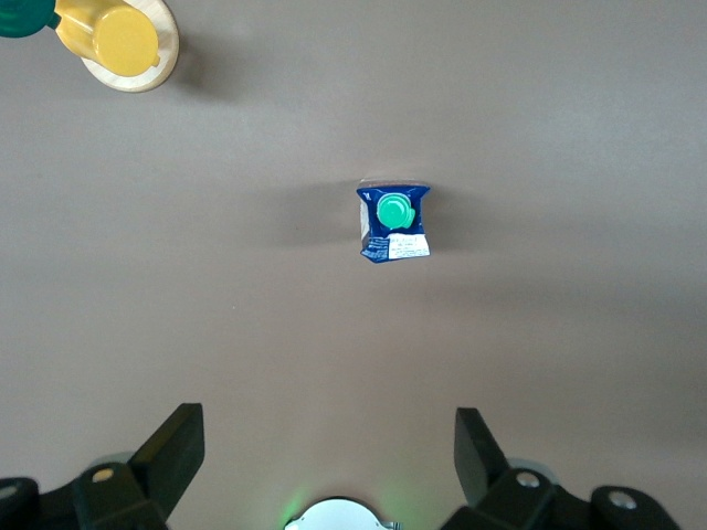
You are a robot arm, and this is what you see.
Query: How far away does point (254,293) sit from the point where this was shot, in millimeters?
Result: 636 mm.
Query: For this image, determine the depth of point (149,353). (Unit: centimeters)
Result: 66.6 cm.
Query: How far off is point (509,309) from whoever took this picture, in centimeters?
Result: 63.0 cm.
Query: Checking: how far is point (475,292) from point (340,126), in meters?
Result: 0.302 m.
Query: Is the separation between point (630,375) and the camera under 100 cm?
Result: Yes.
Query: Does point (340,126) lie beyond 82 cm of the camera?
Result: No.
